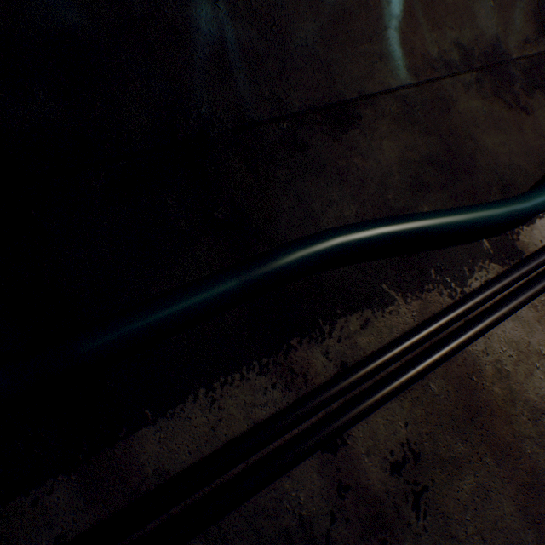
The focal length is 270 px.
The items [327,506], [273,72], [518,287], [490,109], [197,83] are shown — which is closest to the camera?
[327,506]

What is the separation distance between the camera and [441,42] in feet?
5.09

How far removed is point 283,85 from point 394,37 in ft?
2.44

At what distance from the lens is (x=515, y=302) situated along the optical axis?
3.84ft

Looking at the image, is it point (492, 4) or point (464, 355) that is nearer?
point (464, 355)

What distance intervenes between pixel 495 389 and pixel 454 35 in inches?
75.7

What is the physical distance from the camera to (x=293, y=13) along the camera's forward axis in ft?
4.06

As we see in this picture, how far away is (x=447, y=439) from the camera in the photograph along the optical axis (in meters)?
1.04

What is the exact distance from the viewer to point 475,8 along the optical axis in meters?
1.63

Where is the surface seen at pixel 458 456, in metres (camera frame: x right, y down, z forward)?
(0.70, 0.69, 1.03)

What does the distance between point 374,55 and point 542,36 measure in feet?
4.84

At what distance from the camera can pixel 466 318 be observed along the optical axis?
3.97 feet

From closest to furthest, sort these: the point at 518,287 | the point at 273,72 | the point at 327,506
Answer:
the point at 327,506 < the point at 273,72 < the point at 518,287

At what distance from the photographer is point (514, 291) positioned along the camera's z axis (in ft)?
4.29

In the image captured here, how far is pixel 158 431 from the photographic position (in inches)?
34.0

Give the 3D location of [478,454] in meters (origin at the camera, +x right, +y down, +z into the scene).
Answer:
(0.79, 0.70, 1.04)

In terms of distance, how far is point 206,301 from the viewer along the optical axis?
0.88m

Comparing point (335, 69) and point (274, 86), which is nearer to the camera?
point (274, 86)

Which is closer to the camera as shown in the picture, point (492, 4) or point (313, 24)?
point (313, 24)

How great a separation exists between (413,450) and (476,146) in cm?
158

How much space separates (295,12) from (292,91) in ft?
1.16

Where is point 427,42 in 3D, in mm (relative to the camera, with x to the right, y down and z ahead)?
(865, -1283, 1518)

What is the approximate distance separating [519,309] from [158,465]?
1527mm
